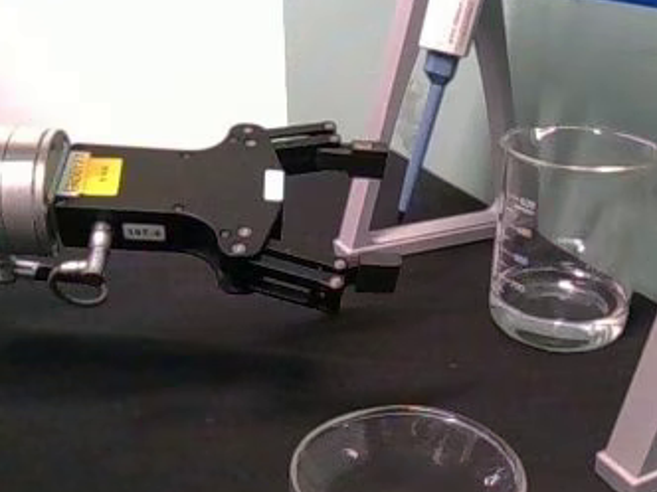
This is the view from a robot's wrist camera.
Question: Along the viewing direction, how far away is the spot at (438,182)?
Options: 0.37 m | 0.18 m | 0.74 m
Answer: 0.74 m

Question: Tell me the distance between the camera and the spot at (559,66).
Options: 0.27 m | 0.57 m
Answer: 0.57 m

Question: Depth order question: does the spot at (656,230) come after the spot at (551,188) going away from the camera?
Options: No | Yes
Answer: Yes

Question: Check: the spot at (236,421) nearer than 0.2 m to camera?
Options: No | Yes
Answer: No

Question: What is the distance between the camera and the spot at (499,226)?
Options: 0.75 m | 0.47 m
Answer: 0.47 m

Question: For this image, determine the depth of the spot at (22,400).
Options: 0.89 m | 0.42 m | 0.09 m | 0.20 m
Answer: 0.42 m

